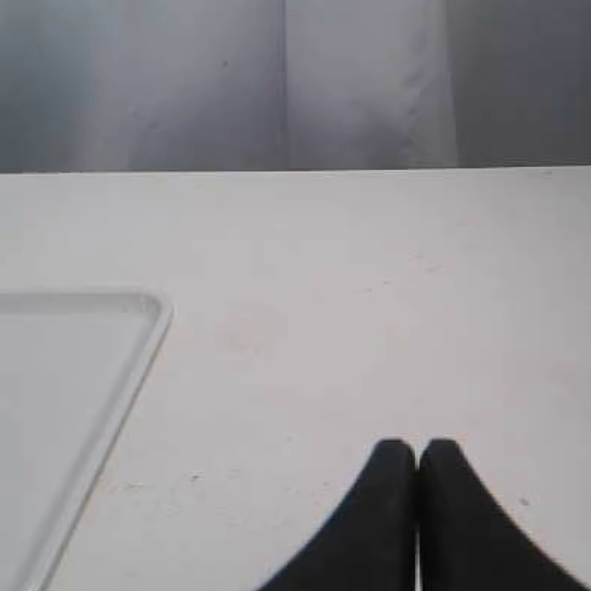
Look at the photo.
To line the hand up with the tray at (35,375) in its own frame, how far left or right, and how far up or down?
left 213 mm; down 102 mm
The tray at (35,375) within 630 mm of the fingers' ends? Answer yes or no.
yes
